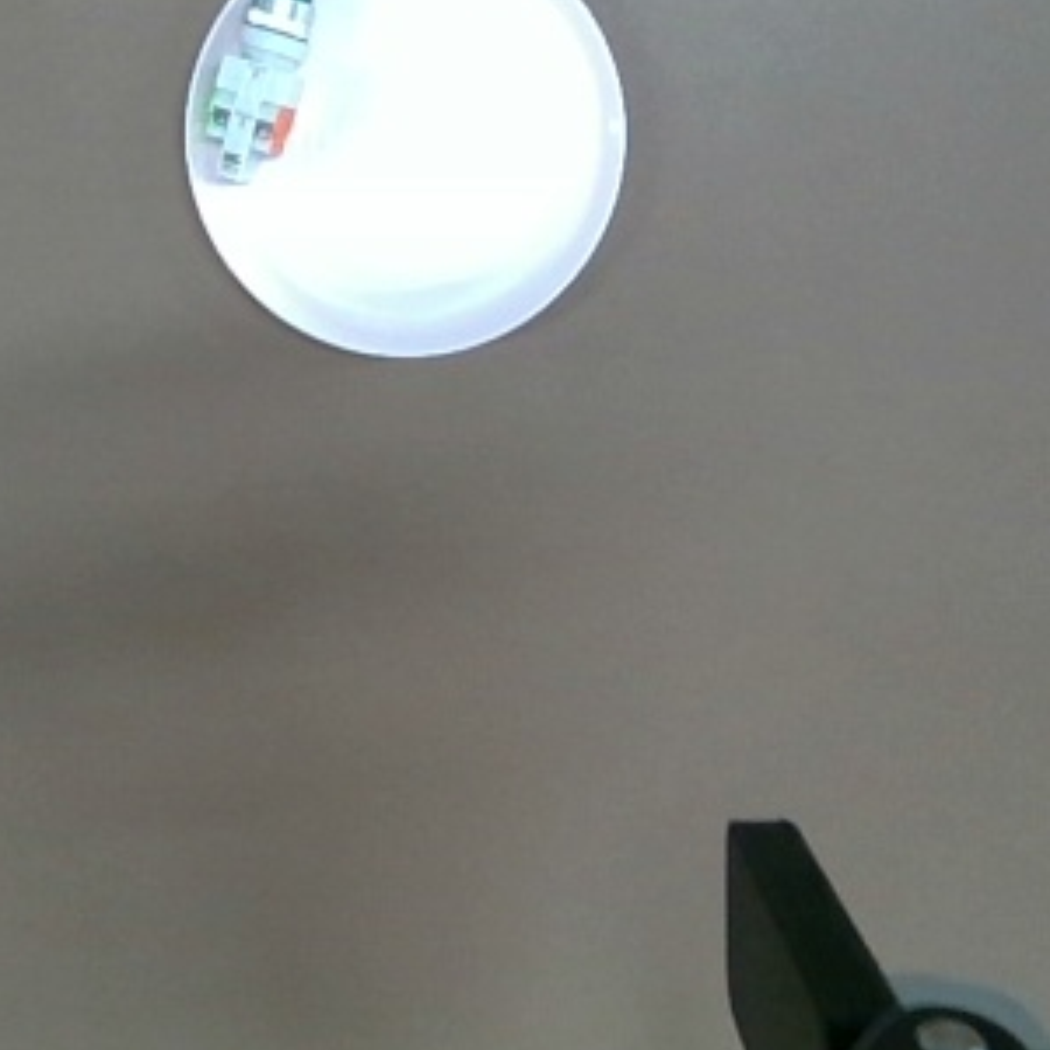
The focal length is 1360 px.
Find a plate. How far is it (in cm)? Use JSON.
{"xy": [435, 197], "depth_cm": 58.6}
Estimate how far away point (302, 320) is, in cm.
58.5
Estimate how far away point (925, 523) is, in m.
0.603
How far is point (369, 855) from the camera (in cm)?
64.1
